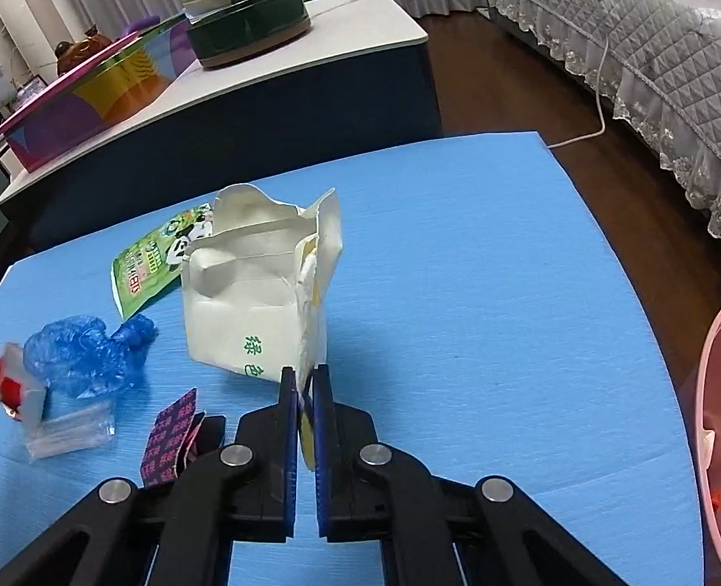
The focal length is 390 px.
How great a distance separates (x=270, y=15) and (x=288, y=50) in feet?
0.162

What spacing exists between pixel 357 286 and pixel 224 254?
9.7 centimetres

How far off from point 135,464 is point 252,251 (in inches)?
6.23

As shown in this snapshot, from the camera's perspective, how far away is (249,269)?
185mm

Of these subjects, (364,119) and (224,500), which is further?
(364,119)

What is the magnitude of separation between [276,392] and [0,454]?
28.0 centimetres

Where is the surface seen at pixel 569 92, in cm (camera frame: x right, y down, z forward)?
(65.8, -59.1, 95.5)

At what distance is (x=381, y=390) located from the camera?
0.678ft

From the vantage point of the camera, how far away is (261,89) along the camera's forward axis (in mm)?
304

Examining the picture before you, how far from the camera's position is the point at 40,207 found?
1.236 ft

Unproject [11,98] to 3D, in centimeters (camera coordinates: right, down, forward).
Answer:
(-148.8, -86.7, 103.7)

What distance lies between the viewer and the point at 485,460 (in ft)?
0.560

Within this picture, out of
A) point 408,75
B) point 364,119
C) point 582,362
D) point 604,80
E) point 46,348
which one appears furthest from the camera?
point 604,80

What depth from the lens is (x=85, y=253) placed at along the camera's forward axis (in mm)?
373

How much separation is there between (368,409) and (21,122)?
0.507 metres

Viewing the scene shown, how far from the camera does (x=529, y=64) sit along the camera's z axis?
1.118 meters

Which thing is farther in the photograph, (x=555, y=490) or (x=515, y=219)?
(x=515, y=219)

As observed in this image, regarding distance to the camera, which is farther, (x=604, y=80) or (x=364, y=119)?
(x=604, y=80)

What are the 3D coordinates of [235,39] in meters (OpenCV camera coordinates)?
(-0.120, -0.263, 0.329)

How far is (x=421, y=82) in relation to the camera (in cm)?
30.8

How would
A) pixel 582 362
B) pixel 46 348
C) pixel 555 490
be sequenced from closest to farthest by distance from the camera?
1. pixel 555 490
2. pixel 582 362
3. pixel 46 348

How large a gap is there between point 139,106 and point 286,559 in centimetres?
43.6

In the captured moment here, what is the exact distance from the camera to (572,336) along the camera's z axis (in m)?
0.200
